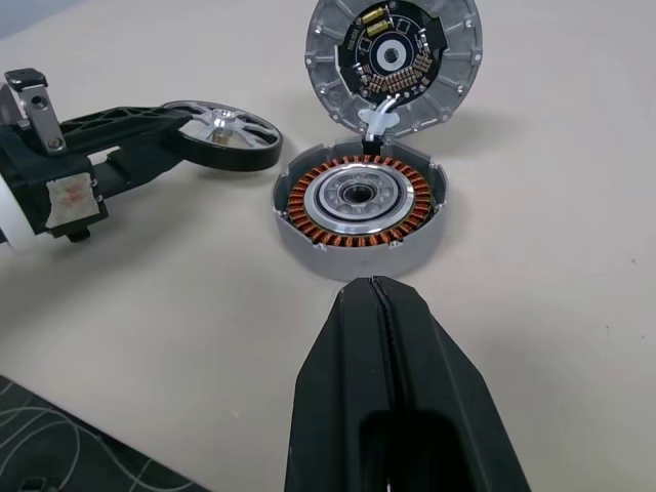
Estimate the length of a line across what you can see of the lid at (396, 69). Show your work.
True size ≈ 9.0 cm
Opposite edges: (308, 69), (477, 69)
Size in pixels = 477 − 308 = 169 px
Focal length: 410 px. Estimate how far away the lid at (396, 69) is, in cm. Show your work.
Distance from the camera = focal length × true size ÷ size in pixels = 410 × 9.0 ÷ 169 = 21.8 cm
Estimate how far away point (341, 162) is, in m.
0.241
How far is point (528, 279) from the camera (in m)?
0.187
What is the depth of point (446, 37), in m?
0.205
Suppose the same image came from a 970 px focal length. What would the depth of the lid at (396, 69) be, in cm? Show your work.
Distance from the camera = focal length × true size ÷ size in pixels = 970 × 9.0 ÷ 169 = 51.7 cm
